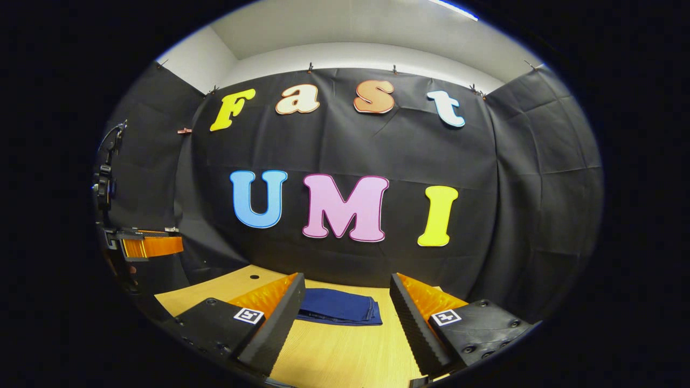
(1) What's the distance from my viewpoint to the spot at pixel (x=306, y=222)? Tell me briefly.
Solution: Depth: 78.6 cm.
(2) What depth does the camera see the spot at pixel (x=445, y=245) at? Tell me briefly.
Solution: 70.6 cm from the camera.
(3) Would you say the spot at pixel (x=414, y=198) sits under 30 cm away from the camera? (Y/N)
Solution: N
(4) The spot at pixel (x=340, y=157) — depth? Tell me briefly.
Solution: Somewhere near 75.5 cm.
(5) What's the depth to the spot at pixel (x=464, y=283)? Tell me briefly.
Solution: The depth is 68.6 cm.
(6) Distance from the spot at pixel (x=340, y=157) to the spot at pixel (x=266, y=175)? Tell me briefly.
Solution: About 38.7 cm apart.
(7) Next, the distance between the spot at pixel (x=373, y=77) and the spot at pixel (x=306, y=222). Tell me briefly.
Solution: The distance is about 97.6 cm.
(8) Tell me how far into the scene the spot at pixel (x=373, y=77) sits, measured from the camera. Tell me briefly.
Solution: The depth is 75.2 cm.
